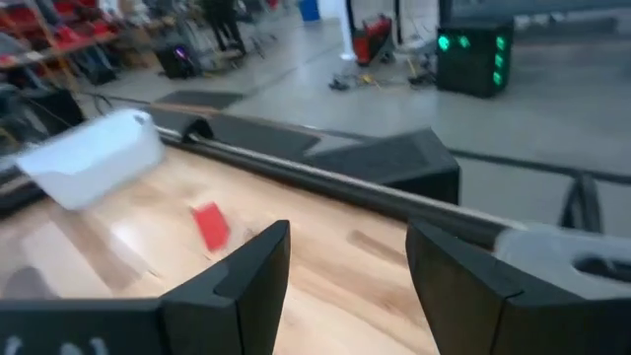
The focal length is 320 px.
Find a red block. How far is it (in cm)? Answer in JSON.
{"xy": [207, 215], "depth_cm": 39.4}
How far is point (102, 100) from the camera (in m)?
4.447
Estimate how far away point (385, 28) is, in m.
3.393
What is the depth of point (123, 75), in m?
5.351
